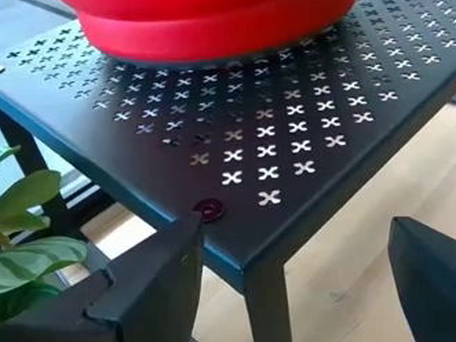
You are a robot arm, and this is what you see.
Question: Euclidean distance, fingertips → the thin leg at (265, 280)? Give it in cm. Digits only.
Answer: 2

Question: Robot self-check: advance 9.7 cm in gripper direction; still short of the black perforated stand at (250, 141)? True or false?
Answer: false

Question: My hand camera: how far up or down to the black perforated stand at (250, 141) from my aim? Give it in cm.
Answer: 1 up

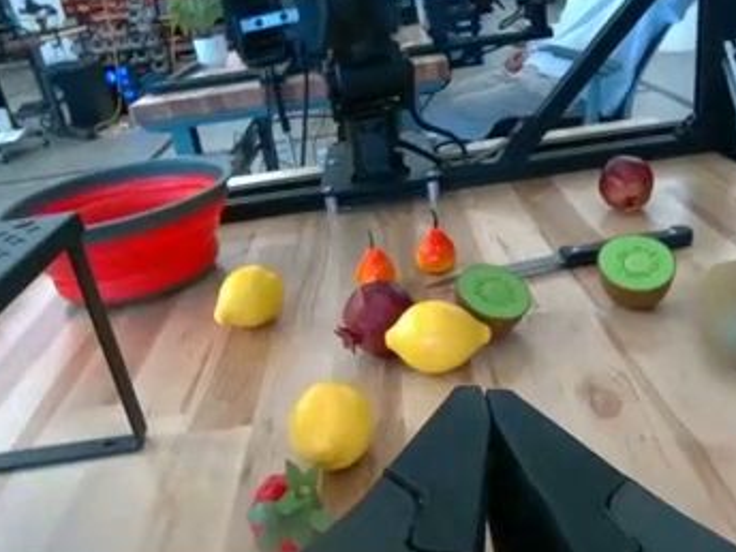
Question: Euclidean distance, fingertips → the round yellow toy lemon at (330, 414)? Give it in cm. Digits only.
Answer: 24

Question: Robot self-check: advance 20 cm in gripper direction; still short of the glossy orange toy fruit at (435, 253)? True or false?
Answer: true

